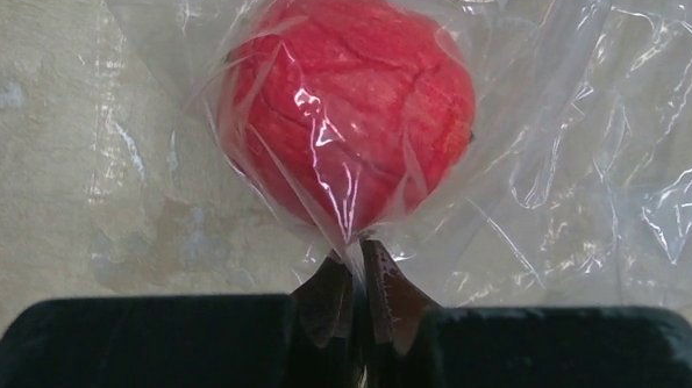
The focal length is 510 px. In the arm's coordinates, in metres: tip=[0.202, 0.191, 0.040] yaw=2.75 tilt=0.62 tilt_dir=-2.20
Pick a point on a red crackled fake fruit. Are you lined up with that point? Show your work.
Red crackled fake fruit: at (344, 108)
Where the gripper would land if lowered straight down: (345, 208)
Offset right in the image ≈ -0.008 m
Offset up in the image ≈ 0.042 m
Image right, in the arm's axes = (cos(yaw), sin(yaw)) = (cos(2.75), sin(2.75)) = (-0.924, 0.382)
Image up, in the arm's axes = (-sin(yaw), cos(yaw)) = (-0.382, -0.924)
Move = offset right · image right + offset up · image up = -0.008 · (-0.924, 0.382) + 0.042 · (-0.382, -0.924) = (-0.009, -0.042) m
New position = tip + move = (0.202, 0.191) + (-0.009, -0.042) = (0.193, 0.149) m
Length of the move = √((-0.009)² + (-0.042)²) = 0.043 m
Lined up (within 0.02 m)? 0.043 ≥ 0.02, so no
